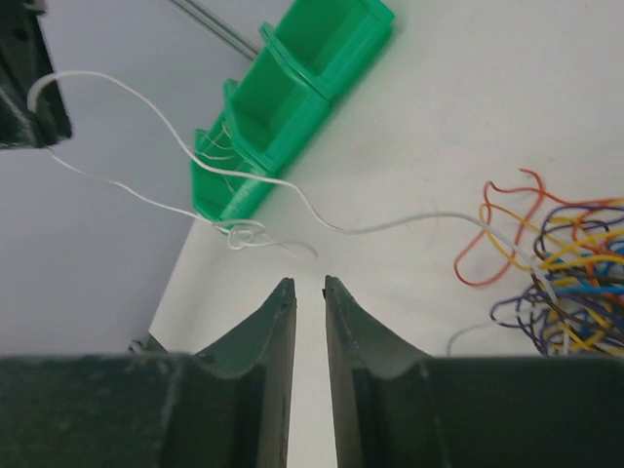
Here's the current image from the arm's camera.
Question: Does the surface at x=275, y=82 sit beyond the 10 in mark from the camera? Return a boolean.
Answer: true

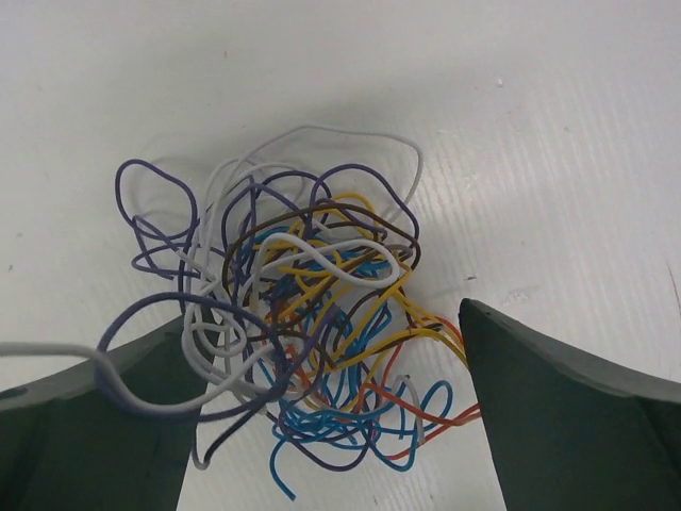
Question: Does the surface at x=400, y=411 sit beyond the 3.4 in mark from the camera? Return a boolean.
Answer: true

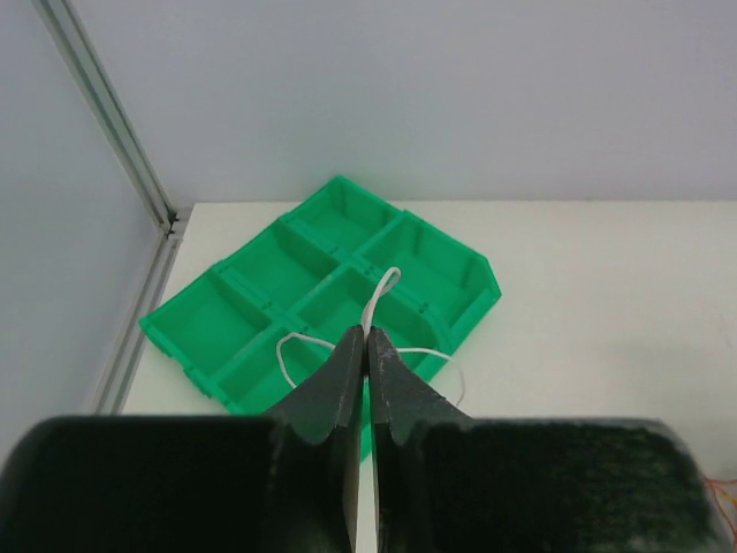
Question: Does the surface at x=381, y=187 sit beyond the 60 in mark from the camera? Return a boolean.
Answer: false

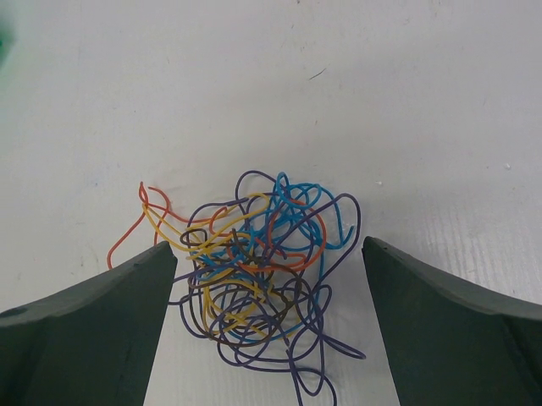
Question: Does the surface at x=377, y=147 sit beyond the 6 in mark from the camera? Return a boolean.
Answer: true

